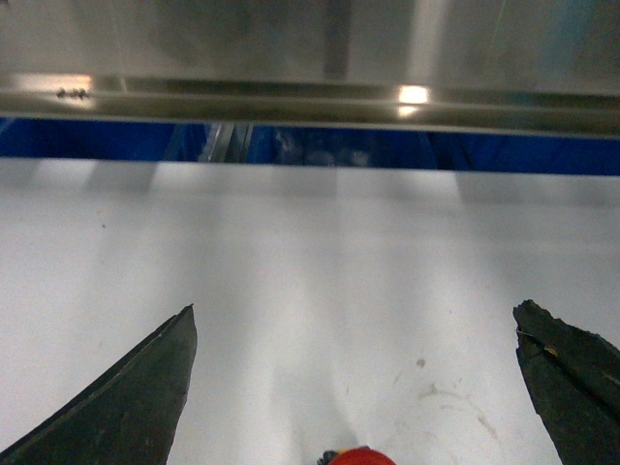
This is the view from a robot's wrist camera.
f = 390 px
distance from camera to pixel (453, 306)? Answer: 0.275 metres.
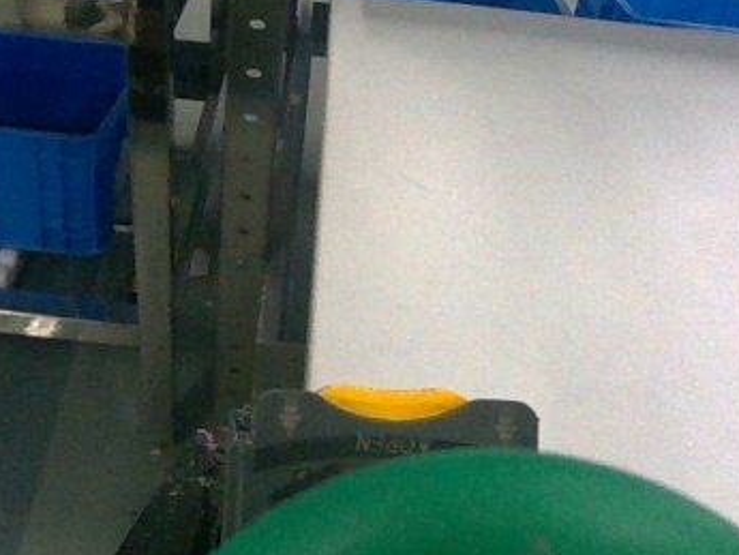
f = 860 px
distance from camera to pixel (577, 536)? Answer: 0.072 metres.
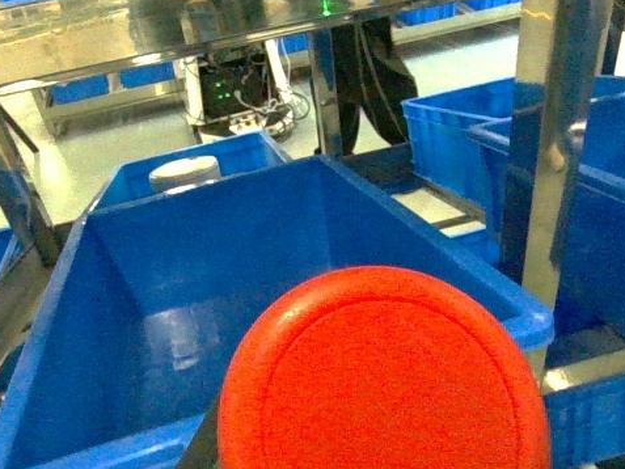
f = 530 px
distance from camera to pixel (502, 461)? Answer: 0.061 metres.
